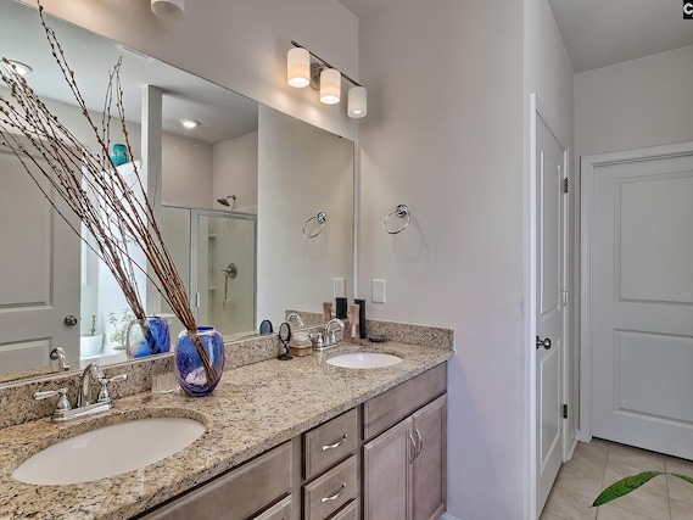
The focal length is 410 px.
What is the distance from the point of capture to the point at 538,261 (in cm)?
196

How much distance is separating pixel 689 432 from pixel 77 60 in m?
3.69

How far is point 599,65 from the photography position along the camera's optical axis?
285cm

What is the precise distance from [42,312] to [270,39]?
4.56 ft

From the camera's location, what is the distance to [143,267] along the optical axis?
132 cm

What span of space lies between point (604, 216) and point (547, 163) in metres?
1.10

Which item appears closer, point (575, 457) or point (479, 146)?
point (479, 146)

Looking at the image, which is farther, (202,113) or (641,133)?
(641,133)

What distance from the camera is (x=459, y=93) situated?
76.0 inches

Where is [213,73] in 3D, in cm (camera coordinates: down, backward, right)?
(-72, -155, -51)

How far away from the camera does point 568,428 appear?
8.69 feet

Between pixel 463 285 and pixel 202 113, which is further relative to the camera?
pixel 463 285

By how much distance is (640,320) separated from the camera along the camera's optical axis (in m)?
2.80

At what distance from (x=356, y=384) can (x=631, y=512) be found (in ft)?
5.81

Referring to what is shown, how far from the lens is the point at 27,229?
42.6 inches

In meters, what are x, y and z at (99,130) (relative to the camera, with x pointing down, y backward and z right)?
(-0.40, -1.22, -0.76)

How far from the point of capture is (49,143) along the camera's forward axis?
112cm

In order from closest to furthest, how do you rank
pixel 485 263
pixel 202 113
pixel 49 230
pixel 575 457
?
1. pixel 49 230
2. pixel 202 113
3. pixel 485 263
4. pixel 575 457

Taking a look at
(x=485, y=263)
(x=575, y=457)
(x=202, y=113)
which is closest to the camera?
(x=202, y=113)

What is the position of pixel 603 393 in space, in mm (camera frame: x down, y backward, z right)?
(937, -2928, 1793)

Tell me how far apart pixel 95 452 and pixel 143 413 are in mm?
142

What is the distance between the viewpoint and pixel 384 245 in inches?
85.6

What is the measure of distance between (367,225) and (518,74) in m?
0.98
